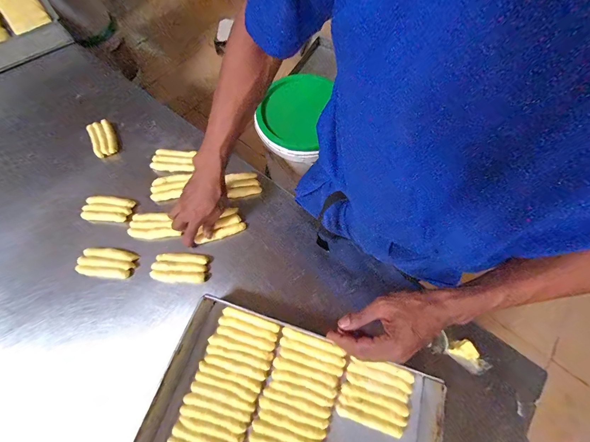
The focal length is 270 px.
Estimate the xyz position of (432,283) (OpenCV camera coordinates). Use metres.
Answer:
(0.168, 0.077, 0.325)

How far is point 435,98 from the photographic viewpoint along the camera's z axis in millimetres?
330

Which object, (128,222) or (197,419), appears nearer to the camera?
(197,419)

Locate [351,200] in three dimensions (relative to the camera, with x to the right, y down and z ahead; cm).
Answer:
(8.7, -3.1, 40.8)

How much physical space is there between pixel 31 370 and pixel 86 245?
0.237 meters

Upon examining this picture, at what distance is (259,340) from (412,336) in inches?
10.28

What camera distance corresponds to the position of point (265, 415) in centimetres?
42.7

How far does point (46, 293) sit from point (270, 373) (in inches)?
18.09

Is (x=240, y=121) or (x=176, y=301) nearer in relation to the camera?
(x=240, y=121)

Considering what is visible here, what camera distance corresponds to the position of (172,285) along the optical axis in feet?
1.711

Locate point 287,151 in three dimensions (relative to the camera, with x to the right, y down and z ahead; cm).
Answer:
(-2.2, -21.4, 81.8)

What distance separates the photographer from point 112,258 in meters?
0.520

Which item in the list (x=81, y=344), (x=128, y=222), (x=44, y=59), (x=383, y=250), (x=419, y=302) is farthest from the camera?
(x=44, y=59)

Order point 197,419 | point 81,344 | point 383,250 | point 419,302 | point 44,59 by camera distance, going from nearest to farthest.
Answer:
1. point 419,302
2. point 383,250
3. point 197,419
4. point 81,344
5. point 44,59

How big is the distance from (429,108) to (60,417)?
0.772 metres

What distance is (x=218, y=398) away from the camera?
0.433 m

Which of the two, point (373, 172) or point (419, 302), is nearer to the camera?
point (419, 302)

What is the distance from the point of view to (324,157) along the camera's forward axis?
1.347 ft

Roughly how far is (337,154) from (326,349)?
330 millimetres

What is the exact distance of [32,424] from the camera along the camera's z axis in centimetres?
49.0

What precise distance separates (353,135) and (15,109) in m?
1.022

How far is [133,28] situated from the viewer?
1.553ft

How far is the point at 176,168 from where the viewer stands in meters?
0.609
